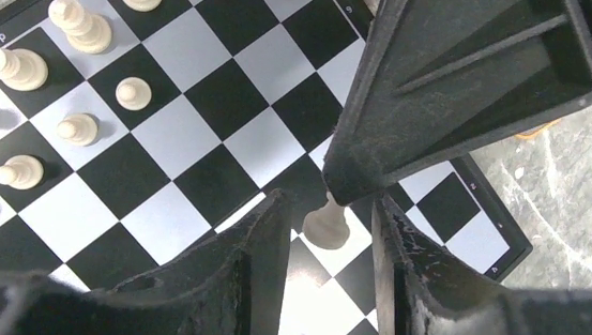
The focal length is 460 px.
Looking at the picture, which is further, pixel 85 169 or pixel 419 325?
pixel 85 169

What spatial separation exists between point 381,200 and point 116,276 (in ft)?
0.537

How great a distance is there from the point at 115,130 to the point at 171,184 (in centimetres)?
3.8

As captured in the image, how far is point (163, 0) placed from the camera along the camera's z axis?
0.773 feet

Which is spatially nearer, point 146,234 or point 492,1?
point 492,1

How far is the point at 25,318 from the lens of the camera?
0.037m

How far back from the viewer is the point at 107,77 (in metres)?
0.235

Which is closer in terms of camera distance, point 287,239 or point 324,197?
point 287,239

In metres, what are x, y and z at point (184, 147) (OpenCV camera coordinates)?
(-0.056, -0.011, 0.243)

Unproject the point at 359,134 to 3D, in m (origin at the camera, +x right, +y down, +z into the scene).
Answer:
(0.018, -0.009, 0.128)

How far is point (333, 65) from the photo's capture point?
0.252 m

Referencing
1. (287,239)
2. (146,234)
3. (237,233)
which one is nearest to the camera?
(237,233)

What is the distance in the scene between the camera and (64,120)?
0.227 m

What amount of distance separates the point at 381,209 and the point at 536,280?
9.34 inches

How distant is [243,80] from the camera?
0.245 metres

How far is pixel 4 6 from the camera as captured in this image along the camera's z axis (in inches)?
8.92

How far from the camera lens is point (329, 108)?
254mm

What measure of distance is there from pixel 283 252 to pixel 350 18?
15.7 cm

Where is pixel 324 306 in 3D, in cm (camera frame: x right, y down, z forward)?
(1.7, 7.7, 26.2)

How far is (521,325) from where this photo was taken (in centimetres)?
3.3

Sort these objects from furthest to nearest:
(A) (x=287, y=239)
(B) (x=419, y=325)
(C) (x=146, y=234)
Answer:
(C) (x=146, y=234) > (A) (x=287, y=239) > (B) (x=419, y=325)

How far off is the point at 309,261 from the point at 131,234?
9.3 centimetres

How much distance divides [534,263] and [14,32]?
0.329 meters
